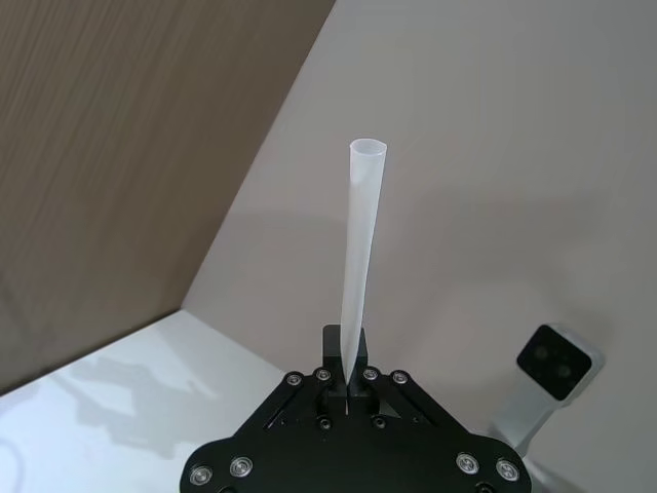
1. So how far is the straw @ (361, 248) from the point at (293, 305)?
57.6 centimetres
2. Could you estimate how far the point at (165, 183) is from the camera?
45.7 centimetres
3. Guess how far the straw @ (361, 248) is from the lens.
13.1 centimetres
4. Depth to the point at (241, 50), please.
45.2 centimetres
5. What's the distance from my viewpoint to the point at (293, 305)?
69.4 centimetres
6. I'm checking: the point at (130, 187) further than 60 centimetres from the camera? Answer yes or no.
no
